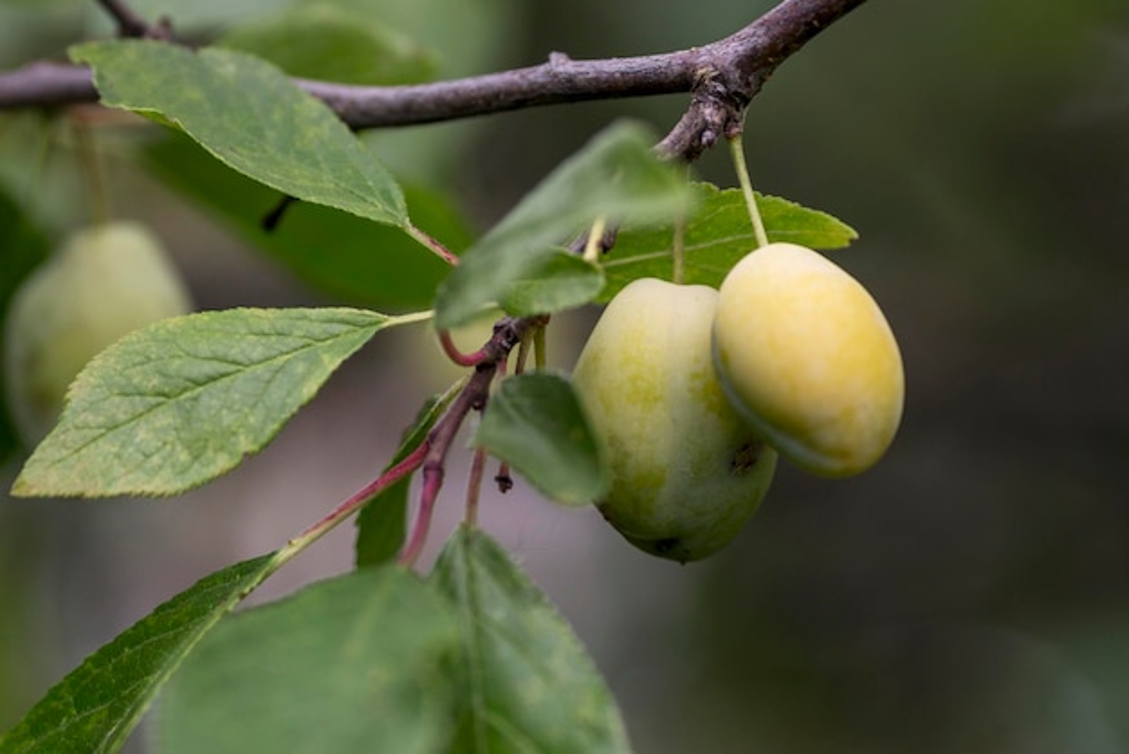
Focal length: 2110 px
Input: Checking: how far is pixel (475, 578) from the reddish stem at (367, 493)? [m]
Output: Somewhere around 0.022 m.
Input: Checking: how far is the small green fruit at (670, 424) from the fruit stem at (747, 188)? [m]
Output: Somewhere around 0.042 m.
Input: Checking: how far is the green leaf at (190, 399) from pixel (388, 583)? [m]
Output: Somewhere around 0.052 m.
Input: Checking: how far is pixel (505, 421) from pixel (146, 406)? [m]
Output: Somewhere around 0.056 m.
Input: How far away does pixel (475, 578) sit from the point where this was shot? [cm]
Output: Looks like 28.3 cm.
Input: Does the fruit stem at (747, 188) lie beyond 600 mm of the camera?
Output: No.
